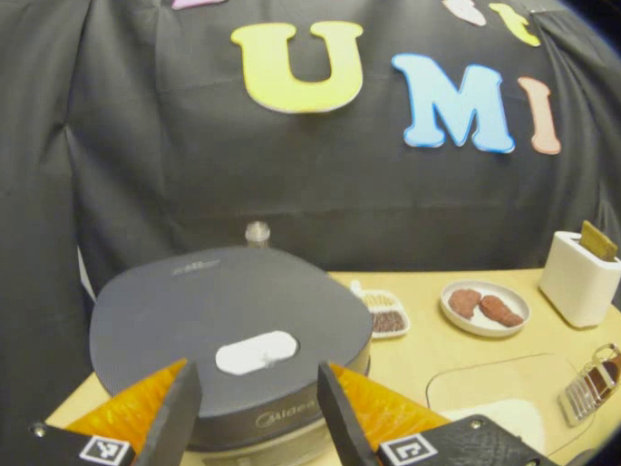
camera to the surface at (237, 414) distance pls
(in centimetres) It's about 13.2 cm away.
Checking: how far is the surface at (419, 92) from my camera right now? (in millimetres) Roughly 626 mm from the viewpoint.
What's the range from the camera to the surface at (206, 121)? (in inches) About 25.6 in from the camera.
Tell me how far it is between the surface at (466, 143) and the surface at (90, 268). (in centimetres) Close to 120.8 cm.
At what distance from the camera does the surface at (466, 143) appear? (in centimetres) Approximately 65.0 cm.
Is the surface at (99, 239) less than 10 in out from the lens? No
